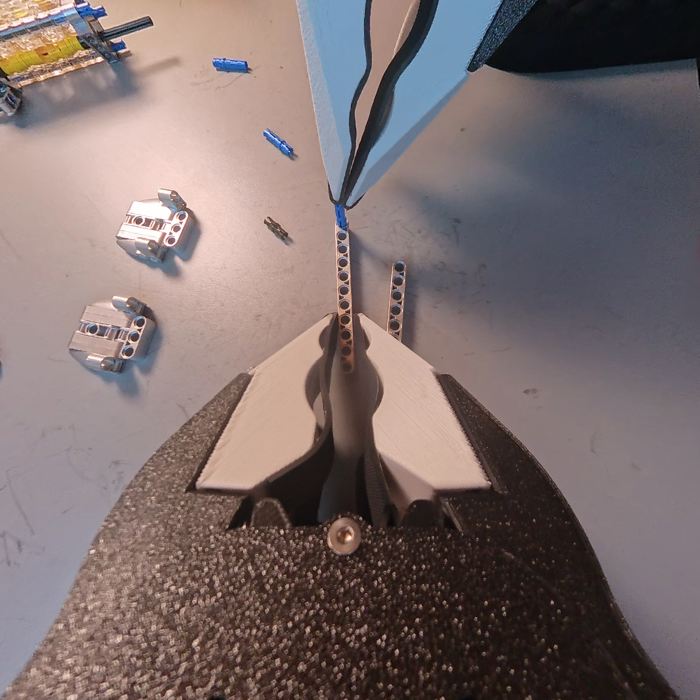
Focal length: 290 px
From where the picture was taken, the spot at (273, 499) is about 6.4 cm away.
In this image, the depth of the spot at (411, 166) is roughly 17.7 cm.
Straight-line distance, the spot at (550, 212) to the spot at (411, 166): 8.3 cm.
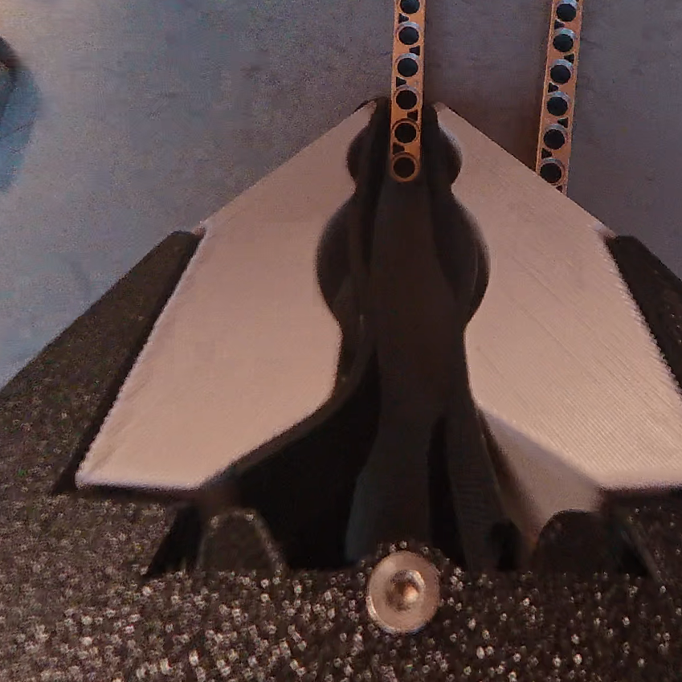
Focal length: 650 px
From where the picture was taken, the spot at (83, 20) is about 15.3 cm away.
In this image, the depth of the spot at (177, 655) is roughly 5.7 cm.
Straight-line distance, the spot at (488, 328) to the spot at (83, 20): 13.4 cm.
